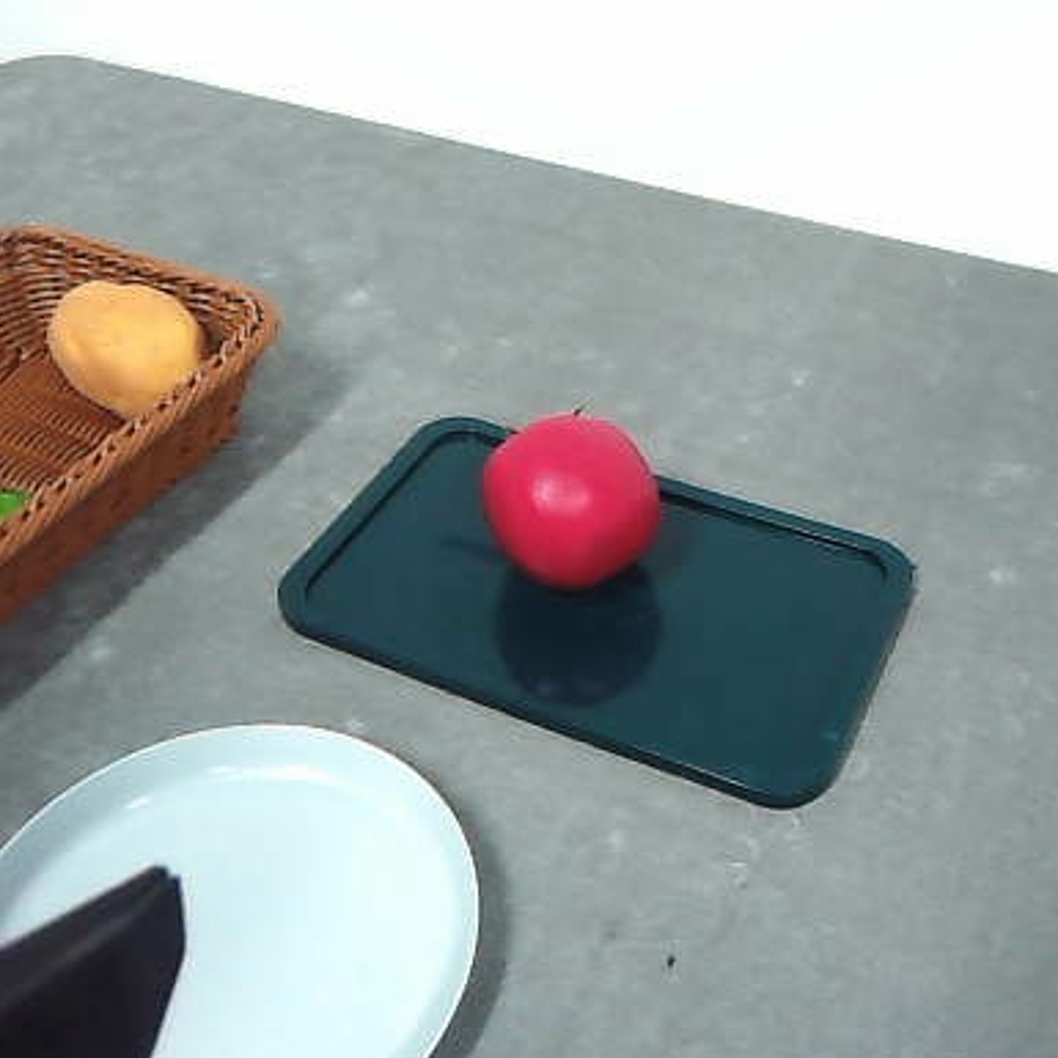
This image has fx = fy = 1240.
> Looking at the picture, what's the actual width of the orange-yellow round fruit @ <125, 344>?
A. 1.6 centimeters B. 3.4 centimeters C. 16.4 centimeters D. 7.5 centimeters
D
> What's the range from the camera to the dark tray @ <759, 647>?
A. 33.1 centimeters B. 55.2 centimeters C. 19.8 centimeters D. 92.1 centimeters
B
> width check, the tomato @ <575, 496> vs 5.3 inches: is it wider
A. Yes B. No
B
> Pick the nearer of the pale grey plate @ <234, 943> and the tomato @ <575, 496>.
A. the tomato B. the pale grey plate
B
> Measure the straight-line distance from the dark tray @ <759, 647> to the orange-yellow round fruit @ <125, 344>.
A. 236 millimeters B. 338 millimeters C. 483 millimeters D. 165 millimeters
B
